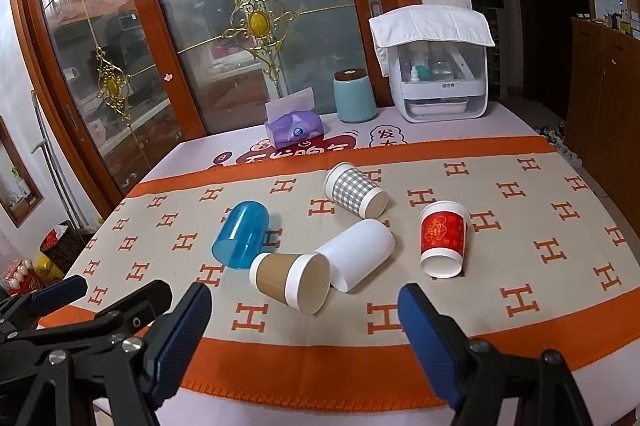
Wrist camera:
Sweeping a vertical line from the image's left edge toward its right, would it reach the blue plastic cup at [236, 246] before the red paper cup at [442, 219]?
A. no B. yes
B. yes
Rotate this picture by 180°. Which side is the blue plastic cup at [236, 246] on relative to the red paper cup at [442, 219], left or right?
A. right B. left
A. right
